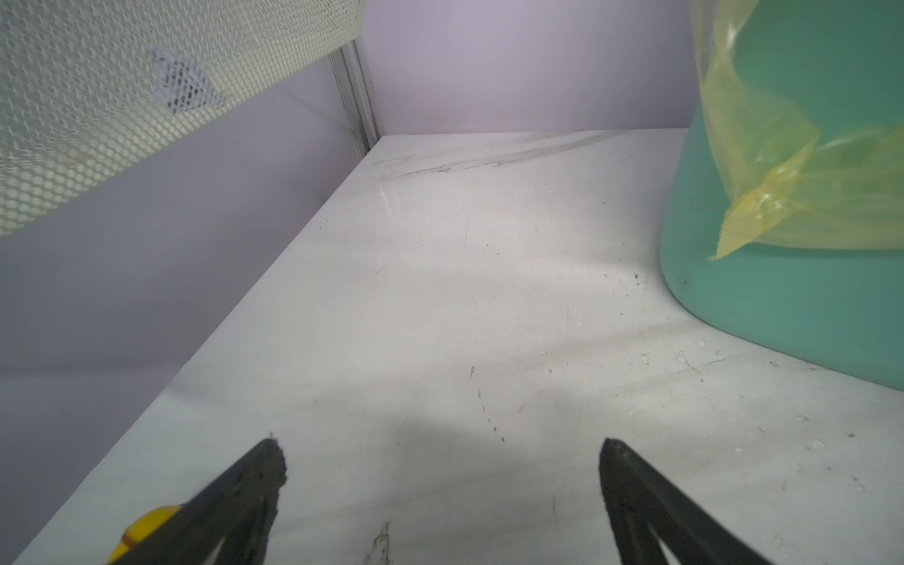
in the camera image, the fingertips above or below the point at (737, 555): above
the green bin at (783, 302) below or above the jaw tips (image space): above
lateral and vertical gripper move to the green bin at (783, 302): 15.7 cm right / 1.3 cm up
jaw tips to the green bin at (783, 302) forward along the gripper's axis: 6.2 cm
